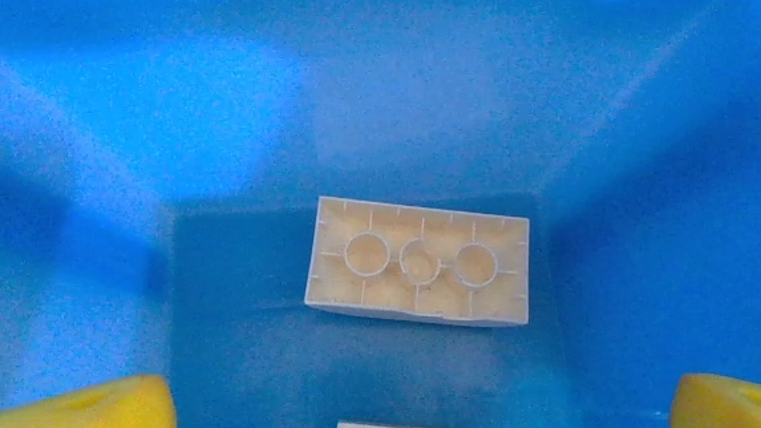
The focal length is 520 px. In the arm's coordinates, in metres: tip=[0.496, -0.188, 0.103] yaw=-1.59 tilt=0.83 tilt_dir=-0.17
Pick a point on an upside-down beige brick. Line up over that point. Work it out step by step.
Upside-down beige brick: pixel (419, 263)
Going straight down, the gripper lands at: (382, 404)
Error right in the image ≈ 0.009 m
Error up in the image ≈ 0.042 m
Image right, in the arm's axes = (cos(yaw), sin(yaw)) = (cos(-1.59), sin(-1.59)) = (-0.019, -1.000)
Image up, in the arm's axes = (-sin(yaw), cos(yaw)) = (1.000, -0.019)
Move = error right × image right + error up × image up = 0.009 × (-0.019, -1.000) + 0.042 × (1.000, -0.019) = (0.042, -0.010) m
New position = tip + move = (0.496, -0.188) + (0.042, -0.010) = (0.538, -0.198) m
Length of the move = √(0.042² + (-0.010)²) = 0.043 m
Lined up already (within 0.02 m)? 0.043 ≥ 0.02, so no
